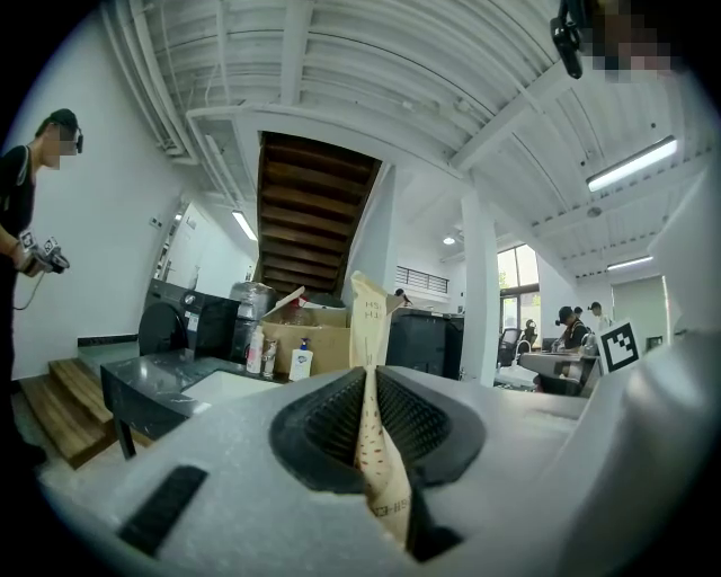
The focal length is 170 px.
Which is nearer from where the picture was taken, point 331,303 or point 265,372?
point 265,372

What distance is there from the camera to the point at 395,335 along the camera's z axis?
134.6 cm

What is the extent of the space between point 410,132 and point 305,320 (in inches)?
72.97

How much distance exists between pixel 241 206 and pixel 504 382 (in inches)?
163.27

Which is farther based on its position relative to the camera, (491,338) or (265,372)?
(491,338)

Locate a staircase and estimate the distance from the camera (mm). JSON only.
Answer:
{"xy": [306, 214], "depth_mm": 1983}

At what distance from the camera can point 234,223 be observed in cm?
292.0

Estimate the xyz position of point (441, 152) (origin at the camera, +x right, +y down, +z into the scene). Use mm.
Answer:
(742, -1318, 1336)

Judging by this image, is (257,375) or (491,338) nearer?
(257,375)

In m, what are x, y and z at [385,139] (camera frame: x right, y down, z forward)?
(0.172, -1.252, 1.172)

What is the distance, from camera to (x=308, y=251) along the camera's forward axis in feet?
7.814

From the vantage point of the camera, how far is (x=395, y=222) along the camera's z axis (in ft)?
4.331

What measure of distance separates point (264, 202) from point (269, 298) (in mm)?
1175

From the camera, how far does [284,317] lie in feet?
3.508

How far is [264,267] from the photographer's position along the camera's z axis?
97.26 inches

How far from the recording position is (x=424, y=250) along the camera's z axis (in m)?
6.804

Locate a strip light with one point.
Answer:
(631, 165)

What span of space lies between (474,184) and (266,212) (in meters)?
2.428

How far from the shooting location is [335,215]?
6.637 feet
